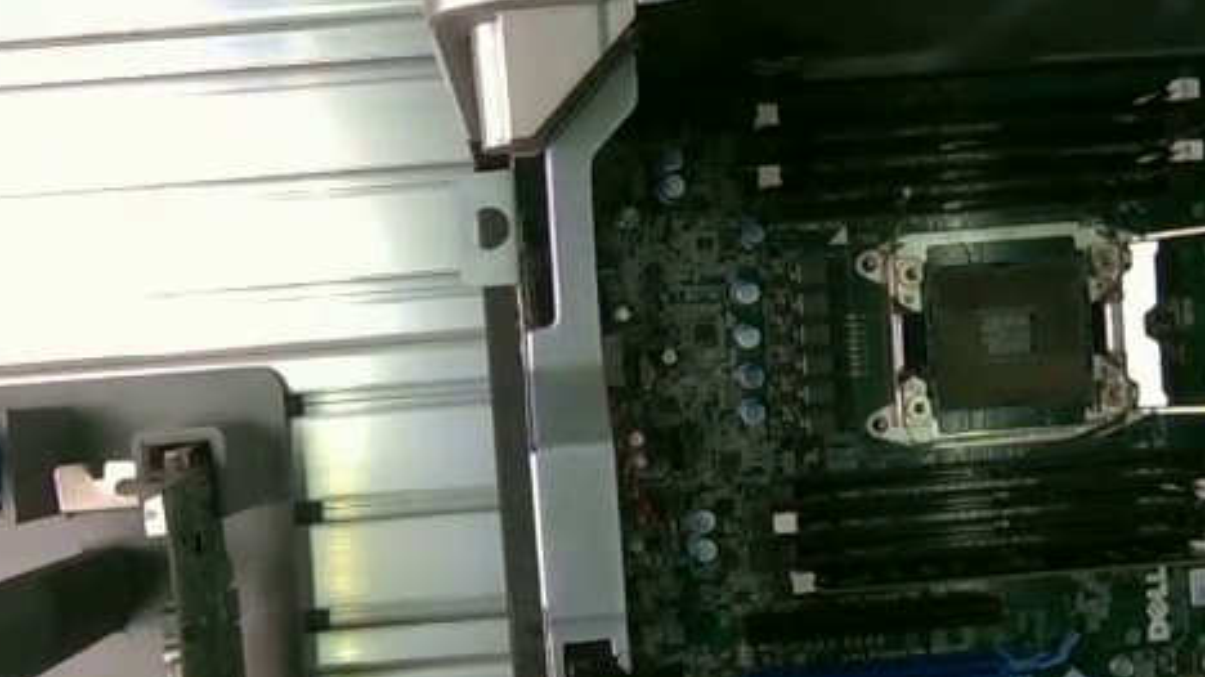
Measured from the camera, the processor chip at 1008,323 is 35.1 cm away.
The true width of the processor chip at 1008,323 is 5.6 cm.
